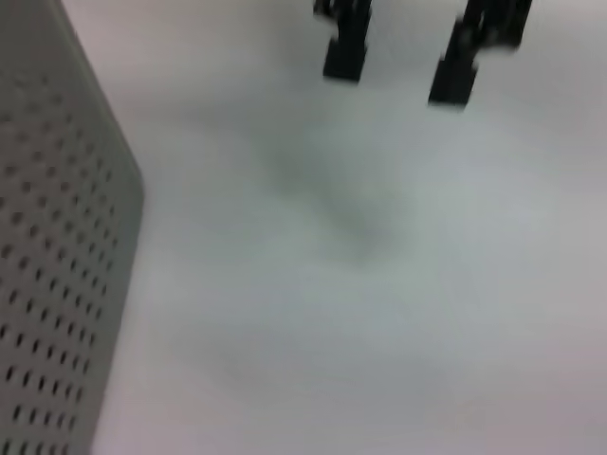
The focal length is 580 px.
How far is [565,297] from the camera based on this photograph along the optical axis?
0.866ft

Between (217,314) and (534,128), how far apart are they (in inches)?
7.31

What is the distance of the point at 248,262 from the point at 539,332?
13.5cm

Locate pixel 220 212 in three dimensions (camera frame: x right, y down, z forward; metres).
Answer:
(-0.038, -0.009, 0.285)

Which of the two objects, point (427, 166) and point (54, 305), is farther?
point (427, 166)

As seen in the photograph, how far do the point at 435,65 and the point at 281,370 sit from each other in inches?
7.19

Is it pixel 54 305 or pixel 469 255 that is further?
pixel 469 255

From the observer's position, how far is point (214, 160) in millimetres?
296

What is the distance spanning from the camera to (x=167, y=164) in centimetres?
29.6

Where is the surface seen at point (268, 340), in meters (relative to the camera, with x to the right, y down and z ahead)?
(-0.013, 0.049, 0.260)

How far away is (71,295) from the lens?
20.4 cm

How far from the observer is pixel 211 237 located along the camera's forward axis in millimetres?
280

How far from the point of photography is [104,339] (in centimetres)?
23.6

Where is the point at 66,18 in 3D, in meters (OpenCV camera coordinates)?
(-0.073, -0.068, 0.186)

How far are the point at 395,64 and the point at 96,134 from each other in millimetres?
174

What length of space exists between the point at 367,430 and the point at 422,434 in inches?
0.90

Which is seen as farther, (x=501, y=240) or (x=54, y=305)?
(x=501, y=240)

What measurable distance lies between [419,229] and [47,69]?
17.6 centimetres

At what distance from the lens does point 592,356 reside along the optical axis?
253 millimetres

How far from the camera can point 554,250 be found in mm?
273

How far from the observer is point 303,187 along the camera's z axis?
0.949ft
